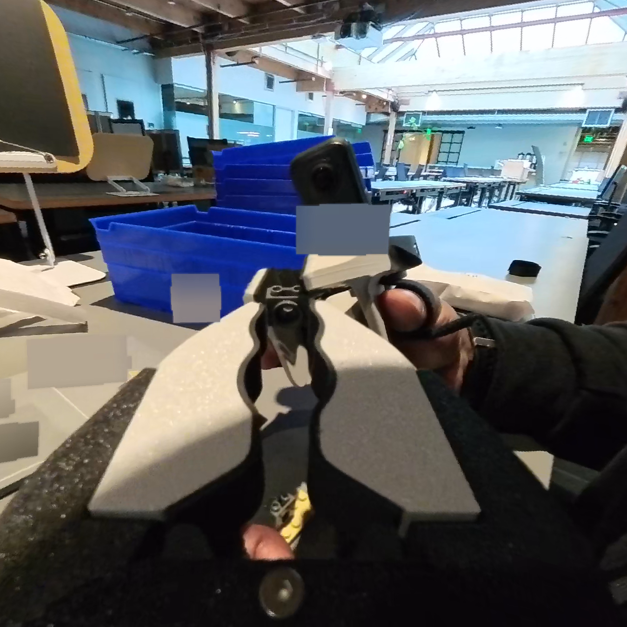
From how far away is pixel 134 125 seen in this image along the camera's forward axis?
8.249 feet

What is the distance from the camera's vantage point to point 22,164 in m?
0.51

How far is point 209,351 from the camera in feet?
0.32

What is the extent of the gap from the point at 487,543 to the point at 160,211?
1.873 ft

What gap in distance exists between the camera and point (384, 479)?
67 mm

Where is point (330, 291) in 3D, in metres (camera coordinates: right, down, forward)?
(0.009, -0.012, 0.233)

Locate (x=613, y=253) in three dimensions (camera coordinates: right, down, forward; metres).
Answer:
(0.606, -0.114, 0.825)

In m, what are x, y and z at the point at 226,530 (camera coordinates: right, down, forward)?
(-0.017, 0.043, 0.070)

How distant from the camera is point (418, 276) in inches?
22.01

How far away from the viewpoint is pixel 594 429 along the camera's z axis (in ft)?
0.88

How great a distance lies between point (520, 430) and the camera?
28.0cm

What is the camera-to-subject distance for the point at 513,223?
185.6cm

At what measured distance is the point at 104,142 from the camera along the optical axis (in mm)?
1782
